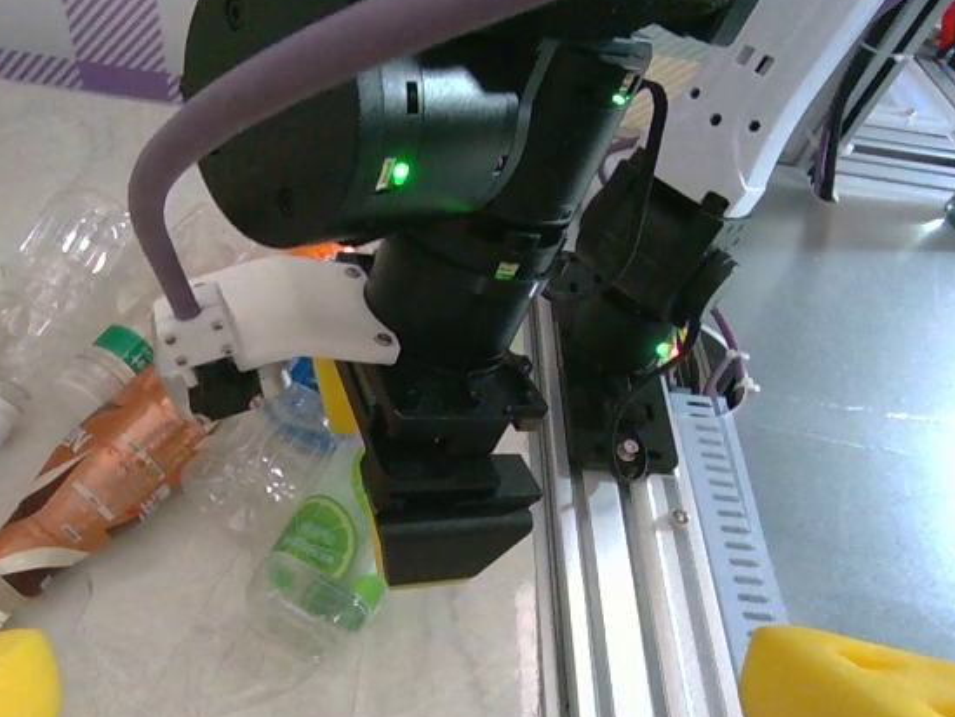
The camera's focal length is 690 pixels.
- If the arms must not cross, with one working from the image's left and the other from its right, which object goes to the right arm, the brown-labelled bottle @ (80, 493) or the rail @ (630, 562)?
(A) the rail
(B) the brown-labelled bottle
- A
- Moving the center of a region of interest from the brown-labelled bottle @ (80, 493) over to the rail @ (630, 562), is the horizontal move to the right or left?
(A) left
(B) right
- B
